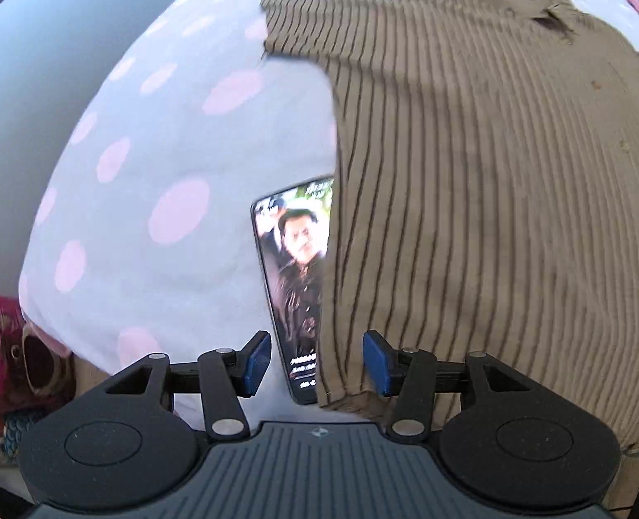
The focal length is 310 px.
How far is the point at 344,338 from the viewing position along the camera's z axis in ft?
0.63

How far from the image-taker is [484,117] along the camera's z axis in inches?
8.60

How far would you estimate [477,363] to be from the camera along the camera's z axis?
85mm

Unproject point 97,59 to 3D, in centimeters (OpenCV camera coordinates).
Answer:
(-103.0, -94.1, 92.1)

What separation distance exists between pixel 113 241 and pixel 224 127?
0.556 feet

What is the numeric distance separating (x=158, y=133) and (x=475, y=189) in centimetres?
34.2

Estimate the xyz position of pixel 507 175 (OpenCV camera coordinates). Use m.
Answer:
(0.145, -0.065, 0.200)

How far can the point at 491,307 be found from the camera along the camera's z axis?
0.594 ft

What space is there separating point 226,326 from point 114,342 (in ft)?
0.44

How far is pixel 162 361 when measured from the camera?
0.281 feet

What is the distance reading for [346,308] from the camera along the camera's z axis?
0.20m

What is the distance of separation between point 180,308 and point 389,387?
0.655 ft

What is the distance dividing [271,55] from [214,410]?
1.238 feet

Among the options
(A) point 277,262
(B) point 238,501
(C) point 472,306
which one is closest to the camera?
(B) point 238,501

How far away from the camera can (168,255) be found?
0.26 meters

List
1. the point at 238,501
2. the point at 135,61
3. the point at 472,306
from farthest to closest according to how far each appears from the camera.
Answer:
the point at 135,61 > the point at 472,306 > the point at 238,501

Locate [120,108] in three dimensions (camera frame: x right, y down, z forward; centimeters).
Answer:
(-30.8, -23.7, 36.3)

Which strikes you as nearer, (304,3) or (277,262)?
(277,262)

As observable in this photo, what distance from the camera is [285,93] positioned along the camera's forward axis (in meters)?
0.28

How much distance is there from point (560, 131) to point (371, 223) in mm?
219

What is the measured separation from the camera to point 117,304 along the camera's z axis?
0.26 m

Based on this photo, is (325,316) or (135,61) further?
(135,61)

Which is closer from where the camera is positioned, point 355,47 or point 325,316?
point 325,316
